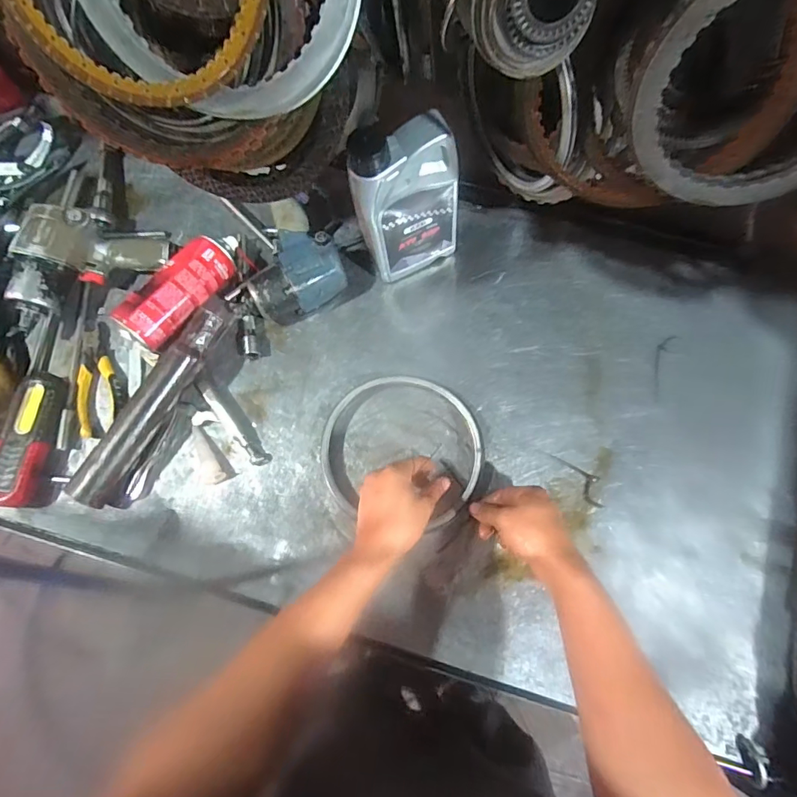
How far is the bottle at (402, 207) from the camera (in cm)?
57.6
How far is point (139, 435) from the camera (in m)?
0.568
